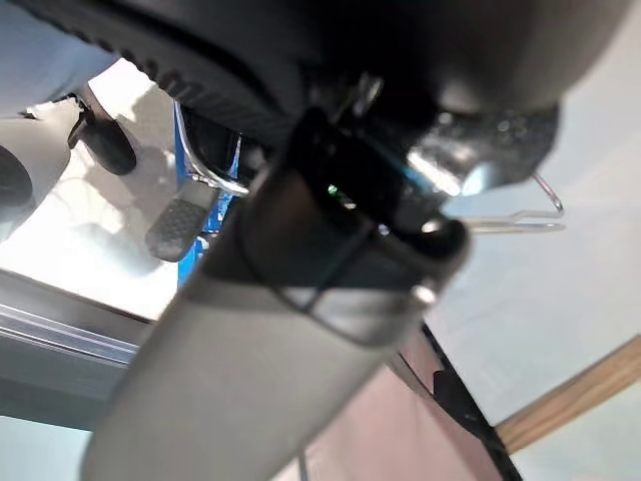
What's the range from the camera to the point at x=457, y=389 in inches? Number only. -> 12
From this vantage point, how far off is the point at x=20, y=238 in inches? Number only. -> 22
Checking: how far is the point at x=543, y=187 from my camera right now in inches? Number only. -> 13
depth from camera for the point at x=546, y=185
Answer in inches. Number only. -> 13
